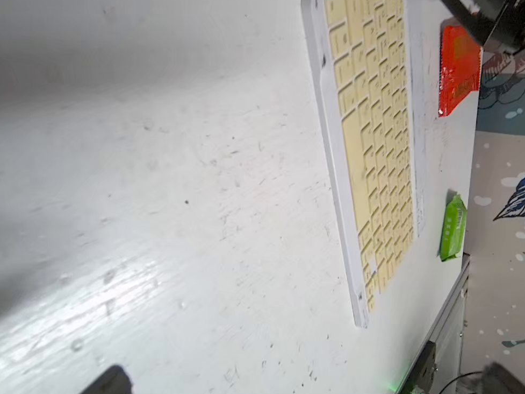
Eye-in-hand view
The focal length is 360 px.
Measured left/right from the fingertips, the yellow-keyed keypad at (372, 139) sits 0.052 m to the right.
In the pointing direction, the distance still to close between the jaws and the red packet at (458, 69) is 0.319 m.
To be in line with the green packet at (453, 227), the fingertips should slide 0.193 m to the right.
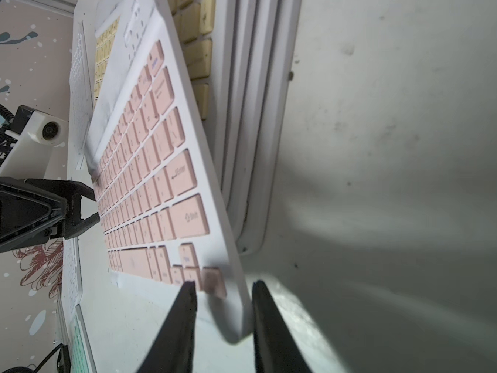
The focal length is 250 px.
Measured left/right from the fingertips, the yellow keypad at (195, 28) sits 0.013 m to the left.
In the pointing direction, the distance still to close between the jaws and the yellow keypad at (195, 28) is 0.059 m.
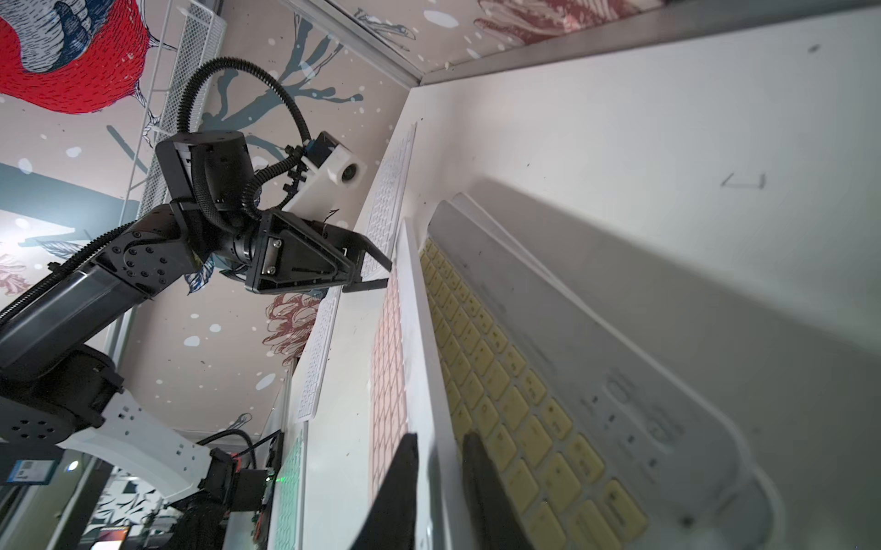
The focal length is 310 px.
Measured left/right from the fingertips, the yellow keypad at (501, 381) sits 0.030 m to the right.
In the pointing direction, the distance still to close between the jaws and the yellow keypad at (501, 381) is 0.053 m.
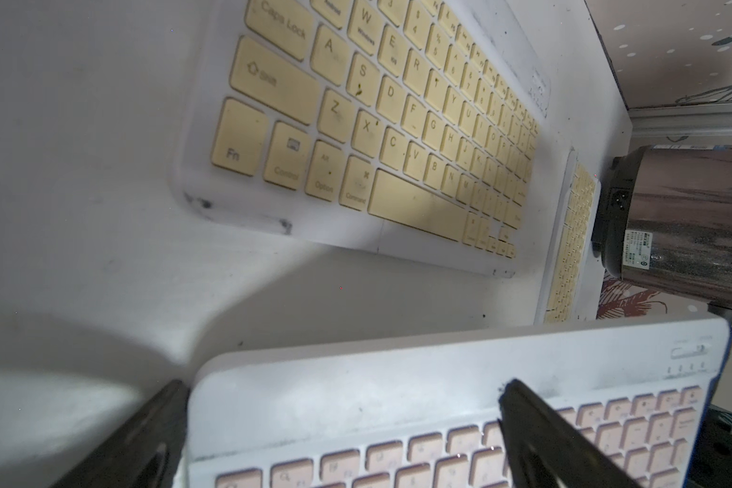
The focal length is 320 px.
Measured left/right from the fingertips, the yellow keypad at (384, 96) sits 0.016 m to the right.
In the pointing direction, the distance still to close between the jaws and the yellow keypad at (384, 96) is 0.073 m.
